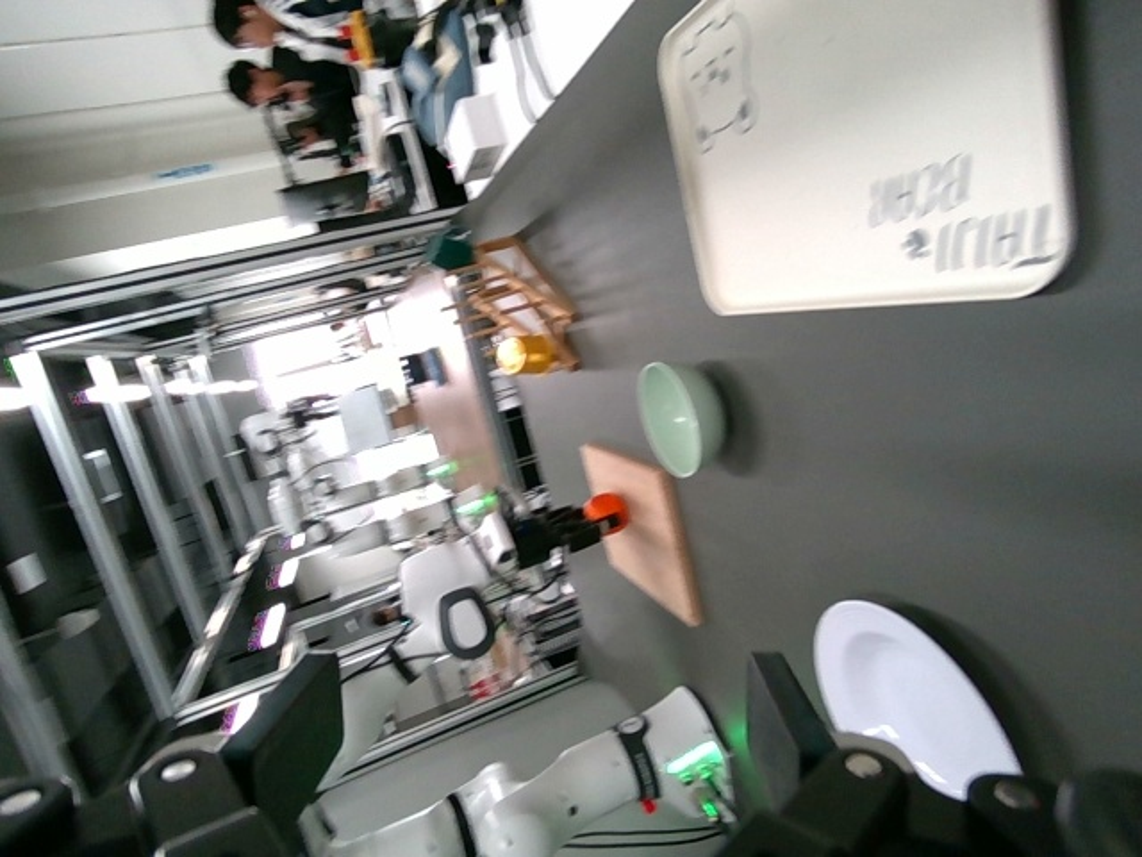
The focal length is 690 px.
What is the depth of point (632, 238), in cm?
85.2
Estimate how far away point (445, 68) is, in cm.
129.9
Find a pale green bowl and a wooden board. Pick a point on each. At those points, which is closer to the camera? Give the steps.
Pale green bowl: pixel (696, 438), depth ≈ 72.2 cm
Wooden board: pixel (648, 552), depth ≈ 109.8 cm
Depths: 72.2 < 109.8
Closer: pale green bowl
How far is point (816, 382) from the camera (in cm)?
59.7
